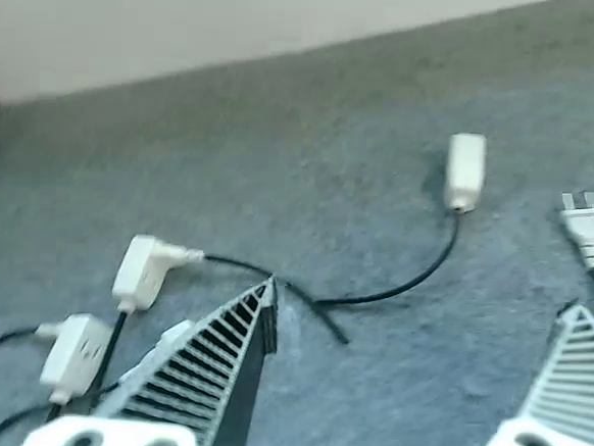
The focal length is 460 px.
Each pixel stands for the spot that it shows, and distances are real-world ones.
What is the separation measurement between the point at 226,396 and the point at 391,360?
0.633ft

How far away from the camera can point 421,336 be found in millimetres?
267

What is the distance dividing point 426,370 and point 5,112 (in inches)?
19.75

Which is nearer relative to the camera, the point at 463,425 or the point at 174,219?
the point at 463,425

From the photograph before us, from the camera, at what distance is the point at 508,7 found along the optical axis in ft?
1.277

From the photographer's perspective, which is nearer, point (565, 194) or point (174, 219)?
point (565, 194)

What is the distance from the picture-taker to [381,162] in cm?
33.7

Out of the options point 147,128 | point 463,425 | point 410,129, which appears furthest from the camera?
point 147,128

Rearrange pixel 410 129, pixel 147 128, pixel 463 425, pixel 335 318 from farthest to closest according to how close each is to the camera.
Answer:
pixel 147 128, pixel 410 129, pixel 335 318, pixel 463 425

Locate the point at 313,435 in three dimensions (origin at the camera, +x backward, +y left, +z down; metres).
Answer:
(-0.255, -0.009, 0.117)

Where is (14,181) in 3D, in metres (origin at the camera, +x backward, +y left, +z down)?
(-0.438, 0.266, -0.039)

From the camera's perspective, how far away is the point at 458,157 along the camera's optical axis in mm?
311

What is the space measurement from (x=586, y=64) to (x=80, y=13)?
1.538 ft

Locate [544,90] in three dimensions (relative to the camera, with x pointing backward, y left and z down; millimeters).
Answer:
(-334, -179, -96)

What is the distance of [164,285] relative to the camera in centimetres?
32.9

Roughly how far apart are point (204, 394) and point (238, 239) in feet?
0.813

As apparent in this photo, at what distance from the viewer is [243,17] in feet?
1.512

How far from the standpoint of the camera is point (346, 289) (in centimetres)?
29.3

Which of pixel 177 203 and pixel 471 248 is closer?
pixel 471 248

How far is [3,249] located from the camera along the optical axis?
1.293 feet

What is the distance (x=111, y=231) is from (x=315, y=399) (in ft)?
0.699

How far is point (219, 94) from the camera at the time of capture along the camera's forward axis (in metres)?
0.425

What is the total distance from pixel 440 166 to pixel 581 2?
0.197 metres
